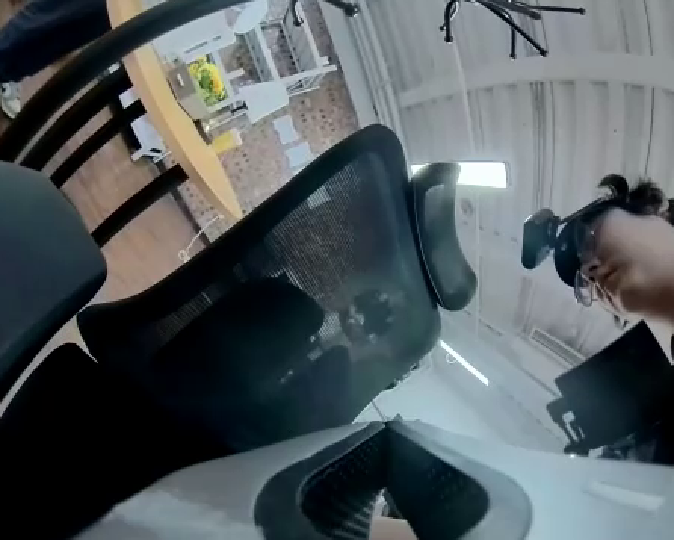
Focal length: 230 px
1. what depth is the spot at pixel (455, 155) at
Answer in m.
~1.854 m.
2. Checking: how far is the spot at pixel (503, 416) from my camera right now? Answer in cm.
~233.6 cm.
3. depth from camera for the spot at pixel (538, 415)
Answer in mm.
~1870 mm.
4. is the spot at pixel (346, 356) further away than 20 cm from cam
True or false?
True.
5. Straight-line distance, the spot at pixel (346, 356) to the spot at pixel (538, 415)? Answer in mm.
~3425 mm.
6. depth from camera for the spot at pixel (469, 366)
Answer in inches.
~101.5 in.
